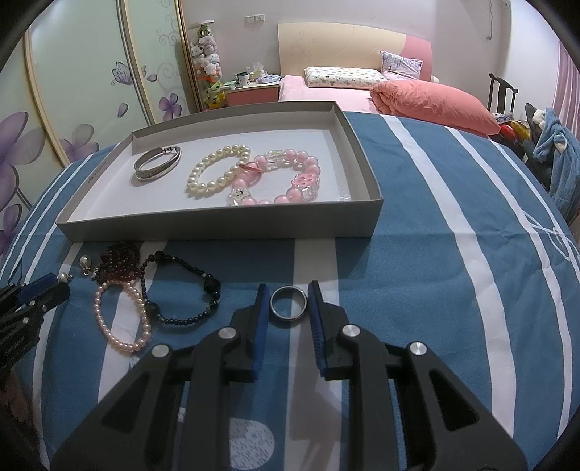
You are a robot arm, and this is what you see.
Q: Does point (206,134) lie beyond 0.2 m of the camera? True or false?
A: True.
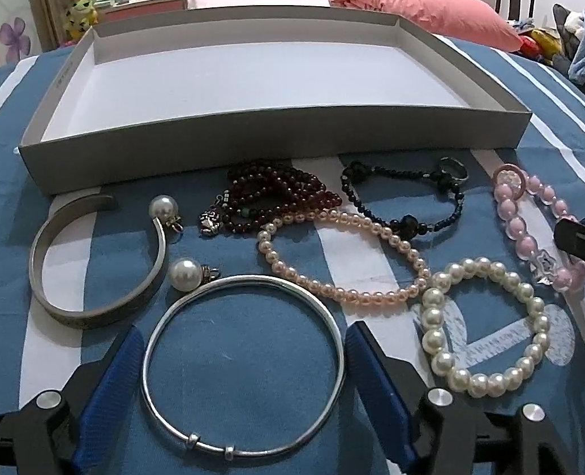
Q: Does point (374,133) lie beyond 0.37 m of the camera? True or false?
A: False.
